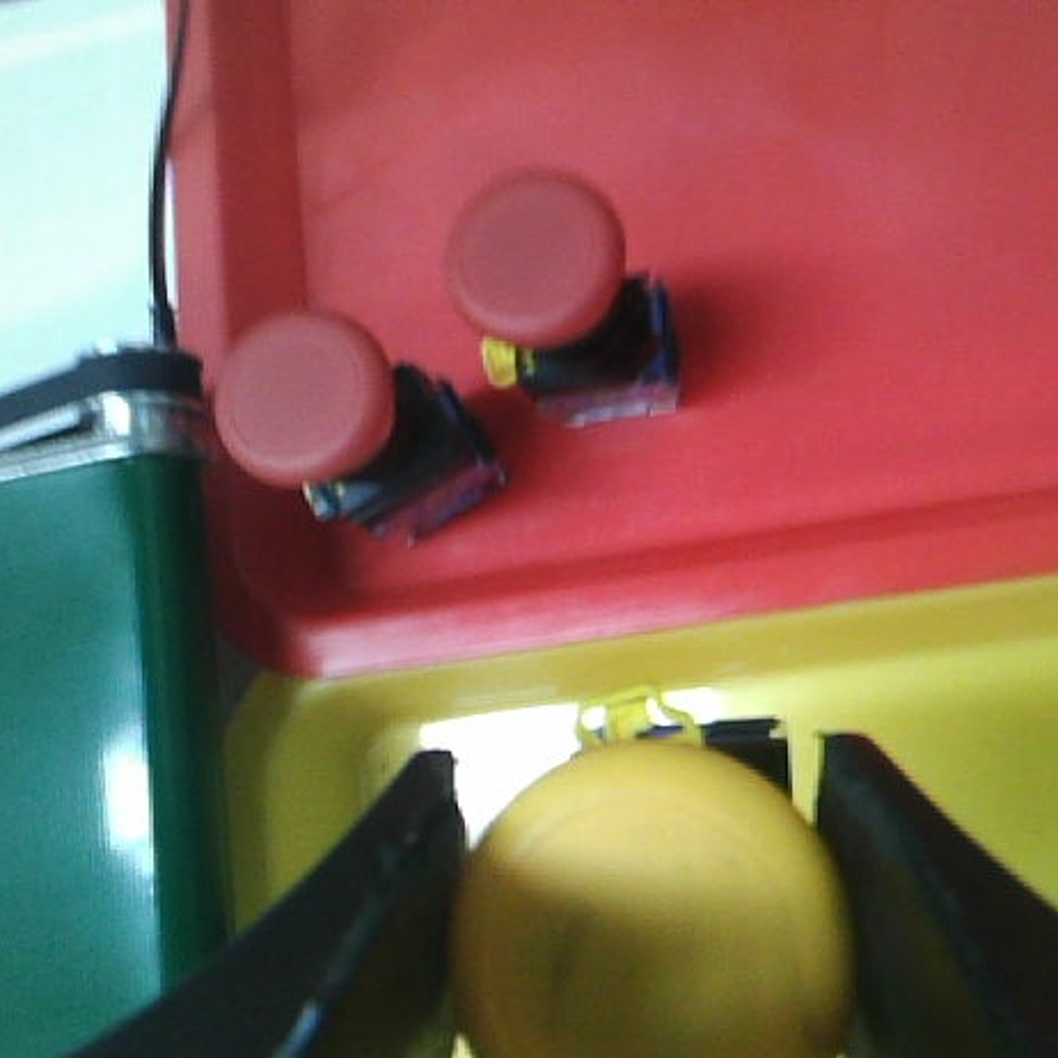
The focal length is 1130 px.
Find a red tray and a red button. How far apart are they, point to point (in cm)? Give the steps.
Red tray: pixel (1017, 269), depth ≈ 28.6 cm
Red button: pixel (305, 395), depth ≈ 23.0 cm
Offset across the image ≈ 16.8 cm
Depth offset = 28.6 − 23.0 = 5.6 cm
Distance = √(offset across the image² + depth offset²) = √(16.8² + 5.6²) = 17.7 cm
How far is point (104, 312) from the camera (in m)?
0.33
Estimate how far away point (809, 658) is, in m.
0.27
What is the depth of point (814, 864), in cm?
9.8
